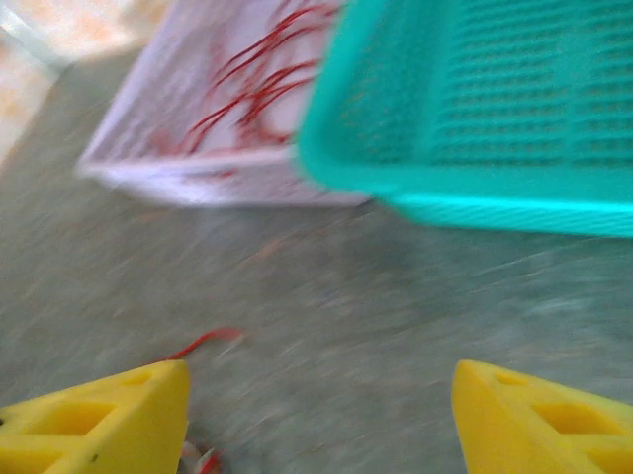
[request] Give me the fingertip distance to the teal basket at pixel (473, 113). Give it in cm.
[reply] 25.7 centimeters
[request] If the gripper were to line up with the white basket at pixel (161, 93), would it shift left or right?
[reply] left
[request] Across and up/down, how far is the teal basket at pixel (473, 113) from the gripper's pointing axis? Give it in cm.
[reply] 11.3 centimeters to the right, 2.8 centimeters up
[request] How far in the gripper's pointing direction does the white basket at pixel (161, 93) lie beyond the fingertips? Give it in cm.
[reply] 35.6 centimeters
